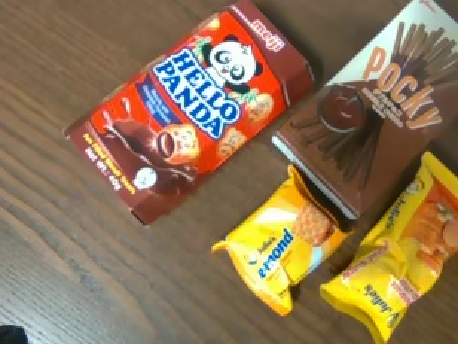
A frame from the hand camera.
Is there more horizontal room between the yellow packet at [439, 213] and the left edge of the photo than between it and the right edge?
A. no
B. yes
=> B
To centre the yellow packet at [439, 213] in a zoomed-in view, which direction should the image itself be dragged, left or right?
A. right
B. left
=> B
